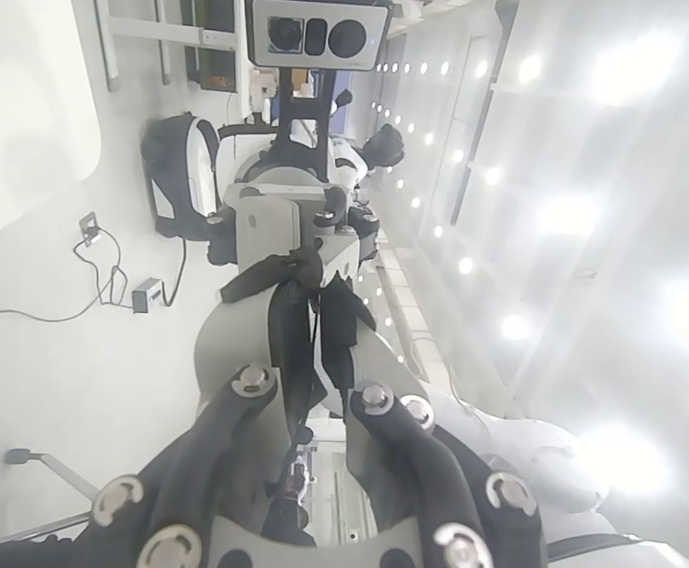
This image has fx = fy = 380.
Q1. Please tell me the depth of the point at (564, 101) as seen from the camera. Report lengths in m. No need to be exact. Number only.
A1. 4.9

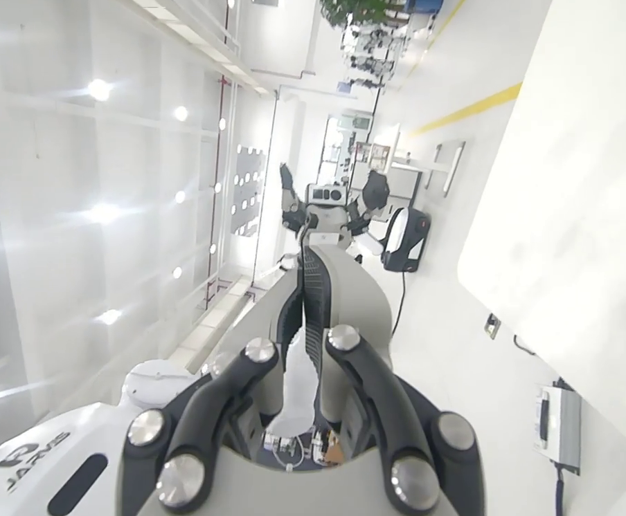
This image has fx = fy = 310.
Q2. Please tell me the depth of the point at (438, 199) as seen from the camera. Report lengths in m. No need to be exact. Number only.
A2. 3.1

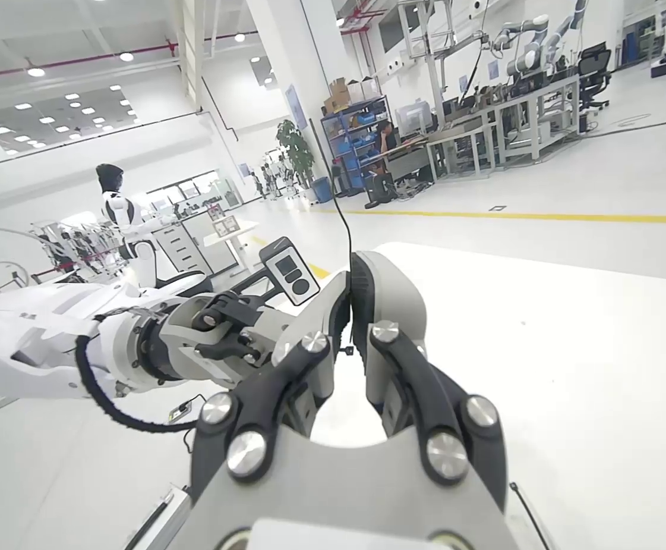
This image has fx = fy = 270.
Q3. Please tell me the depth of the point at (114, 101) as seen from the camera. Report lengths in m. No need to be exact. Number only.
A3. 6.0

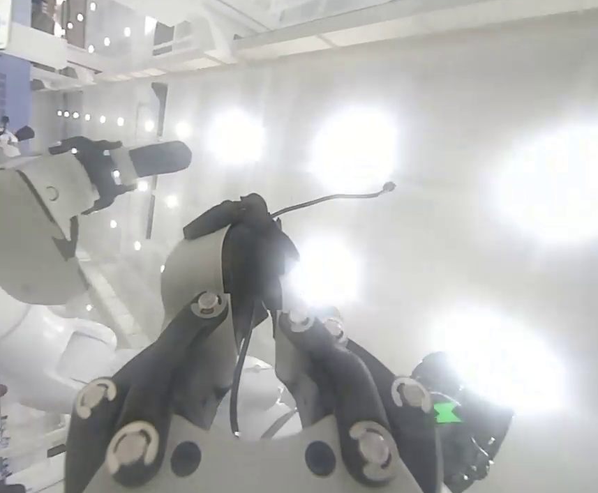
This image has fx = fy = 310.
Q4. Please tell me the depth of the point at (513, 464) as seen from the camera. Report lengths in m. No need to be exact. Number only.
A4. 4.2

